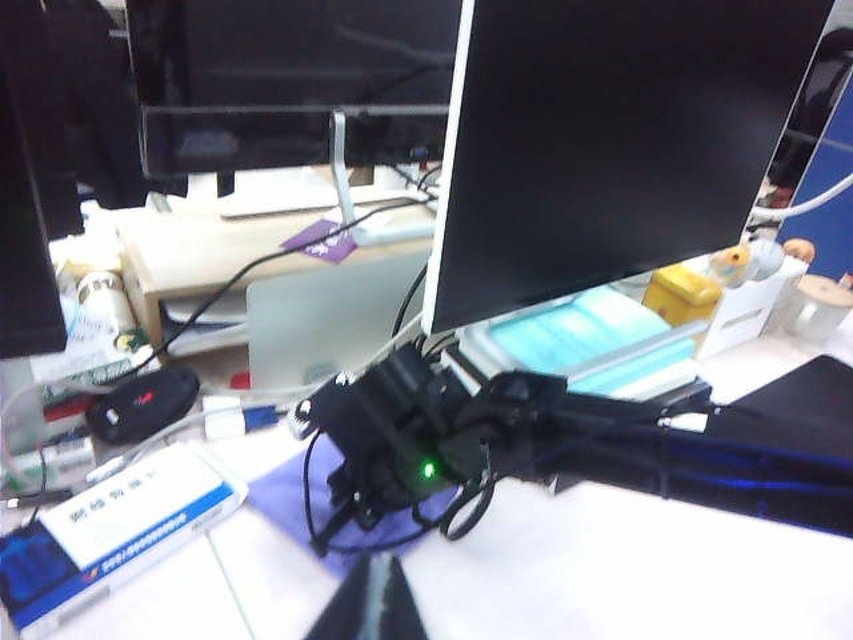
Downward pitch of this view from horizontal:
32 degrees
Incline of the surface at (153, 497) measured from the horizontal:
1 degree
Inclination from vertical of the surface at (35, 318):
8 degrees
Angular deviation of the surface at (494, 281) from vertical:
0 degrees
